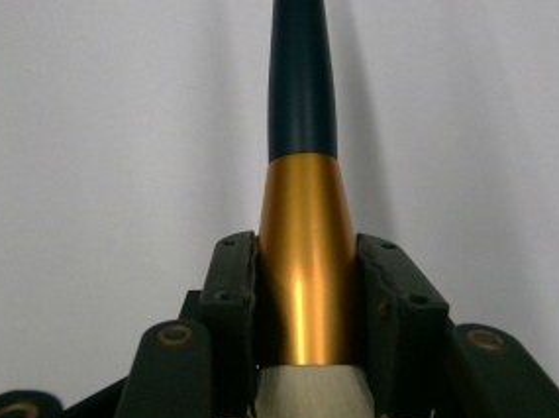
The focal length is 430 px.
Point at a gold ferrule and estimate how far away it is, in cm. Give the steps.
Location: (306, 318)
Endpoints: (308, 154), (308, 364)
Span in the image = 364 - 154 = 210 px
Actual span ~ 4.3 cm
Distance from the camera = focal length * actual span / span in the image = 430 * 4.3 / 210 = 8.8 cm
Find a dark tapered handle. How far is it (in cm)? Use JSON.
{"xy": [304, 116], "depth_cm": 9.2}
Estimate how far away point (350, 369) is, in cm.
8.0
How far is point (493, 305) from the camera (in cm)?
17.6
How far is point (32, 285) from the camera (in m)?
0.175
